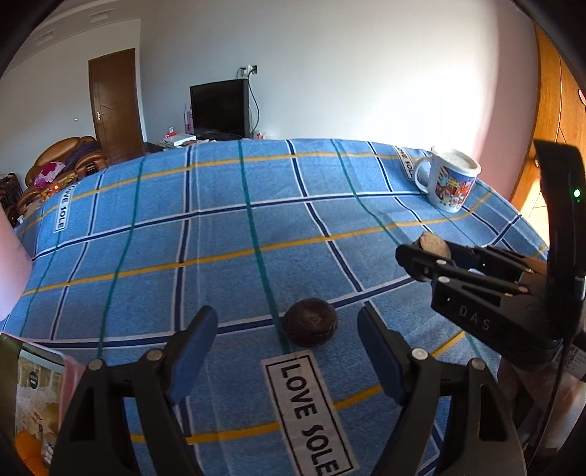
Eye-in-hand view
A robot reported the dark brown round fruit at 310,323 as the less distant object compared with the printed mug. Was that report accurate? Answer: yes
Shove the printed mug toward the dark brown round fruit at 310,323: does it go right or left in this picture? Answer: left
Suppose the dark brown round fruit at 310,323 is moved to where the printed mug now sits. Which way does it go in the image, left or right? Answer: right
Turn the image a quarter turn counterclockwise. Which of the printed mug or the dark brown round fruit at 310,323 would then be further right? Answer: the dark brown round fruit
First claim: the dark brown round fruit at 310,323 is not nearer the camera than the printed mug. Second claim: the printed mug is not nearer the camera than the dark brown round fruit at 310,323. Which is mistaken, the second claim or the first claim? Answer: the first claim
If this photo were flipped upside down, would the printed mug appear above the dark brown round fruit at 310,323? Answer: no
